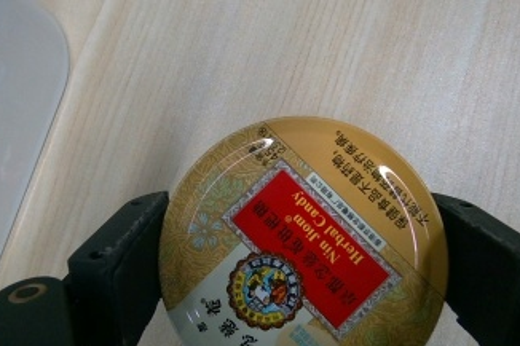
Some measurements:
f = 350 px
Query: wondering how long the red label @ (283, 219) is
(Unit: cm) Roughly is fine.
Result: about 4 cm
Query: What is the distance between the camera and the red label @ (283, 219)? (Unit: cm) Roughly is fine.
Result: about 9 cm
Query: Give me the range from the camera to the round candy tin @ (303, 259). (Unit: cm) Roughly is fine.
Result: about 8 cm
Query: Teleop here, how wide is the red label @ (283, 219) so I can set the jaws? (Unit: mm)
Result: about 14 mm
